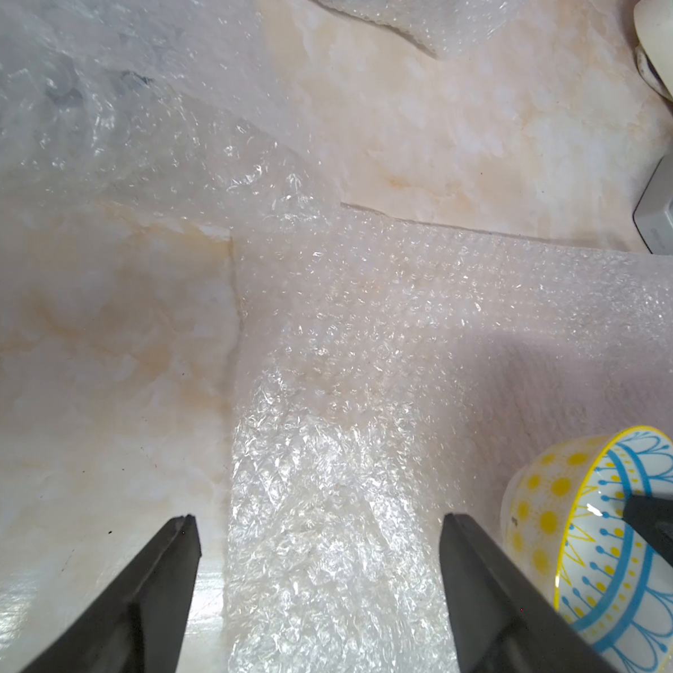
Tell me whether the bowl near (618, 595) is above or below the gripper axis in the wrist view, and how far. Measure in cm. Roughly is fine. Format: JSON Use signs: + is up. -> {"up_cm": -15}
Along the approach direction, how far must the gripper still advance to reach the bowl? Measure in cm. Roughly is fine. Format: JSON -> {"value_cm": 7}
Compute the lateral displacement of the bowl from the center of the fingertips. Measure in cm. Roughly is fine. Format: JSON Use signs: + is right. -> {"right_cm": 18}
